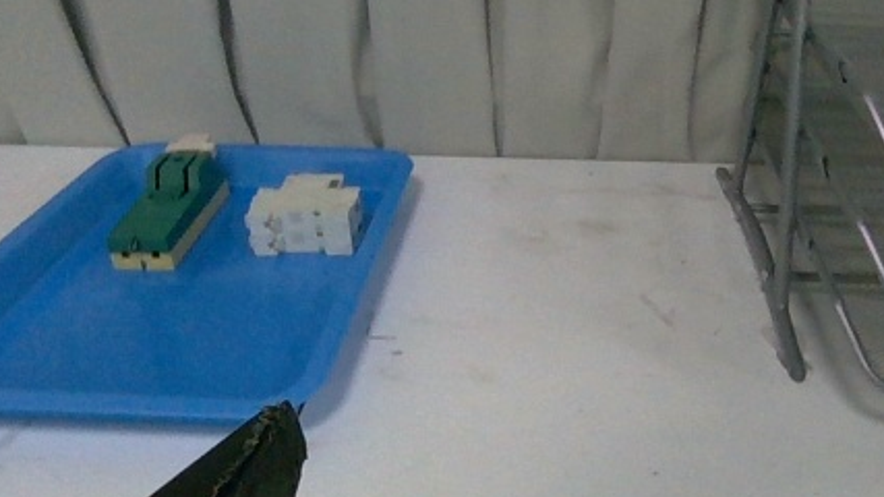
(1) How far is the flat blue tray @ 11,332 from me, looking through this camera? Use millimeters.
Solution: 528 mm
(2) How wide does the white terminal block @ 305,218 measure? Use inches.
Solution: 3.3 in
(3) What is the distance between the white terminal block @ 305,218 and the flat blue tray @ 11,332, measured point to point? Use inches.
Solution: 7.9 in
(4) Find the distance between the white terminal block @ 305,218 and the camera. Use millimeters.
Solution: 606 mm
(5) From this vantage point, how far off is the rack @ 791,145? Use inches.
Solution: 19.7 in
